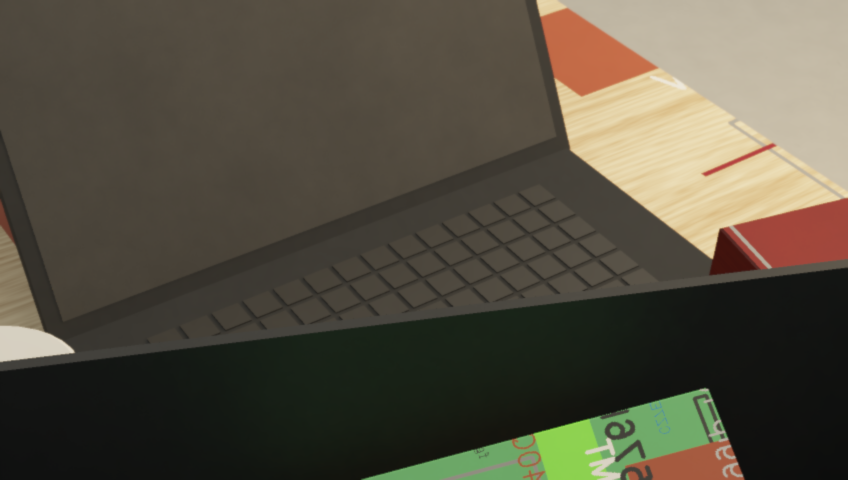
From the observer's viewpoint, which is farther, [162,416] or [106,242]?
[106,242]

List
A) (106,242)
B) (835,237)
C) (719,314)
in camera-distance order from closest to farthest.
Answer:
(719,314), (835,237), (106,242)

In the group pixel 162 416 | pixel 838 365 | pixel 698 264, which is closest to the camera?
pixel 162 416

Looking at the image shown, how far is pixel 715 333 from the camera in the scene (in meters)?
0.47

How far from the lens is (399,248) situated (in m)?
0.80

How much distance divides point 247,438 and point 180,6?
0.35m

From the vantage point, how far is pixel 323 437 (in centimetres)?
46.2

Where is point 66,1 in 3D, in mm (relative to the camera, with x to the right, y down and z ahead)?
(-184, -123, 714)

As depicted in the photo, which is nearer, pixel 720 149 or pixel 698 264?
pixel 698 264

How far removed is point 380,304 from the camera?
0.76m

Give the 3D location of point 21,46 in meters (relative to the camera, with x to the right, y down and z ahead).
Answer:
(-0.204, -0.098, 0.704)

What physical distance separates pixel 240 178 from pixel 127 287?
87 mm

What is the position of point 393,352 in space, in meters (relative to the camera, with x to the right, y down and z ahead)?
(-0.010, 0.036, 0.445)

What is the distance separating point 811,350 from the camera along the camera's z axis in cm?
49.1

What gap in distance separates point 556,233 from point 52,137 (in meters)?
0.29

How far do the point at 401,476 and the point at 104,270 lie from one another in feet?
1.20

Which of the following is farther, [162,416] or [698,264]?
[698,264]

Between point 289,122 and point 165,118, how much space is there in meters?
0.07

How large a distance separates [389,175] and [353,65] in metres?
0.07

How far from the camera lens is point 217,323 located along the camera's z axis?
2.437 ft

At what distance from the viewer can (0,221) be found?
0.82 metres

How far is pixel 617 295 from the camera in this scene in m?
0.45

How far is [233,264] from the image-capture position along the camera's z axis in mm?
774
